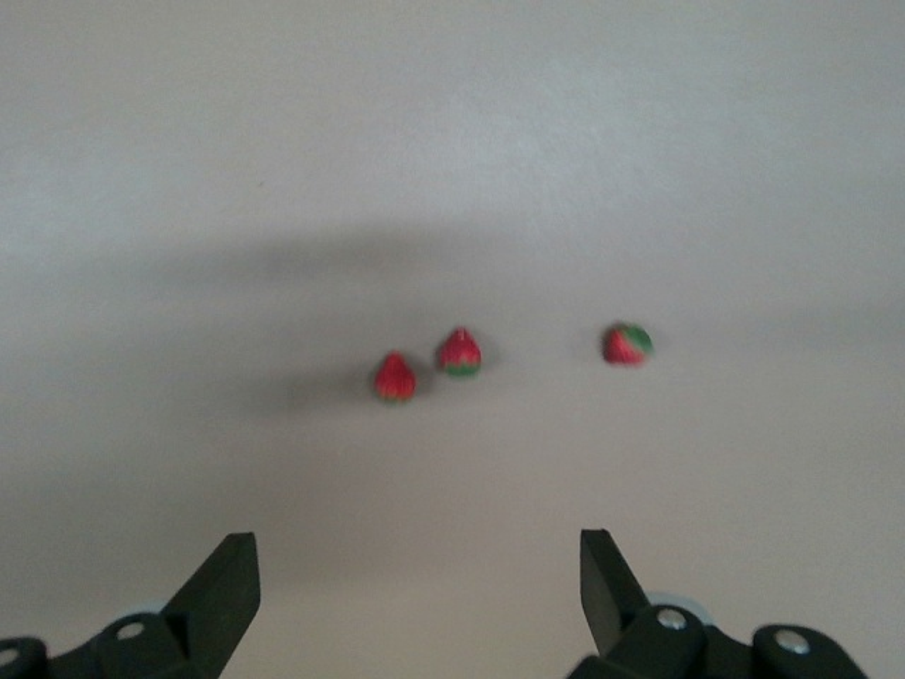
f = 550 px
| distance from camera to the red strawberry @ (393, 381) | 41.8 centimeters |
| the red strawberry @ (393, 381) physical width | 3.0 centimeters |
